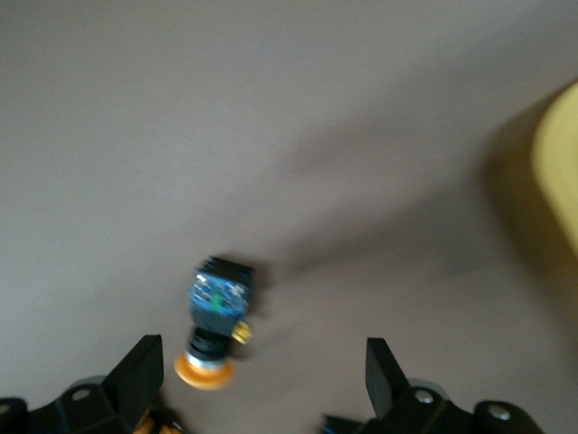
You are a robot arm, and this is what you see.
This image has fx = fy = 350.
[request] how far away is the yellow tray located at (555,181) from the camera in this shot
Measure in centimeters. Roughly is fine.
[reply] 17 centimeters
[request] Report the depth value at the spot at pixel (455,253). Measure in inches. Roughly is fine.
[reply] 9 inches
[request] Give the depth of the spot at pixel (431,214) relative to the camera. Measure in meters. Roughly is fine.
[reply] 0.22 meters
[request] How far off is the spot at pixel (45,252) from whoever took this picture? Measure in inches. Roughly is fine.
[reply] 10 inches
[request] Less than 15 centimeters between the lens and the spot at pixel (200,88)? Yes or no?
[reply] No
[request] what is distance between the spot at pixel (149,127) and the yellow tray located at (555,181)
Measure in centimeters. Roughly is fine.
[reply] 23 centimeters
